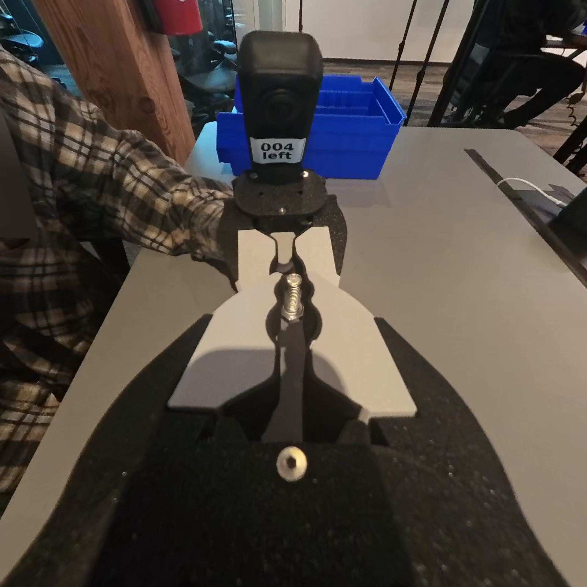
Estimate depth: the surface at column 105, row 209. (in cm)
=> The surface at column 105, row 209 appears at a camera distance of 33.6 centimeters.
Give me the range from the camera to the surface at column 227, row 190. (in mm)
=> From the viewpoint of this photo, the surface at column 227, row 190 is 315 millimeters away.
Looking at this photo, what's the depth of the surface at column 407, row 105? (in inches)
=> The distance between the lens and the surface at column 407, row 105 is 112.7 inches.
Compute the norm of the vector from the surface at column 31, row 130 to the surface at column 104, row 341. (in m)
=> The 3D distance between the surface at column 31, row 130 and the surface at column 104, row 341 comes to 0.232 meters.
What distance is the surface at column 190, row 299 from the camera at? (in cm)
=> In camera coordinates, the surface at column 190, row 299 has a depth of 28.9 centimeters.
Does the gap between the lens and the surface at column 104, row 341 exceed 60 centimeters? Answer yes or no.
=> No
